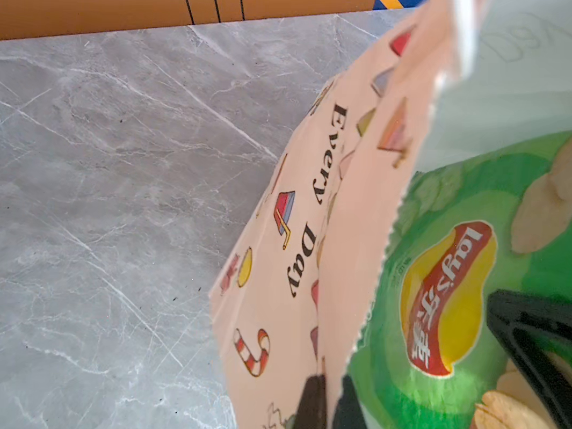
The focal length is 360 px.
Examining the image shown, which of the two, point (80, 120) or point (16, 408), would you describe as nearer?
point (16, 408)

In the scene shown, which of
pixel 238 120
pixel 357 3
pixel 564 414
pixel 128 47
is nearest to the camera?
pixel 564 414

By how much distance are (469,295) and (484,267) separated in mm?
14

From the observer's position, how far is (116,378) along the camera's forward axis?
367mm

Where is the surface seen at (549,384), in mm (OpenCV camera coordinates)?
(90, 54, 117)

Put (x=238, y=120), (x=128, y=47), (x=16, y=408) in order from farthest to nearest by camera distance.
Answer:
(x=128, y=47), (x=238, y=120), (x=16, y=408)

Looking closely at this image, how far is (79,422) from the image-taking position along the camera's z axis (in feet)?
1.170

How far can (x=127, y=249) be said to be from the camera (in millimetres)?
407

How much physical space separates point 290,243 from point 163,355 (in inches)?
10.72

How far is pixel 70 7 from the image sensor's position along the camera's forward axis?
49.2 cm

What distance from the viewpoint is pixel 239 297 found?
190 mm

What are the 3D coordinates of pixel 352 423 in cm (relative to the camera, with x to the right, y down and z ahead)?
(1.4, 4.0, 7.7)

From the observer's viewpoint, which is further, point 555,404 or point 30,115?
point 30,115

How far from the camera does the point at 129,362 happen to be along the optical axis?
14.61 inches

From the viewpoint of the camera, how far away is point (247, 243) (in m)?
0.200

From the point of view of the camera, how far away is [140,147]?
0.447 m

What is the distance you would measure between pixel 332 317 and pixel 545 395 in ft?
0.289

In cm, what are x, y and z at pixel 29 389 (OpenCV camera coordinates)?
(-22.6, 14.5, 36.7)

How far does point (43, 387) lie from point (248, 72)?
38.1 centimetres

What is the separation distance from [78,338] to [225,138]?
24.2 centimetres

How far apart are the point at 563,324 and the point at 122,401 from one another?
14.41 inches

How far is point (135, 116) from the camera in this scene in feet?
1.515
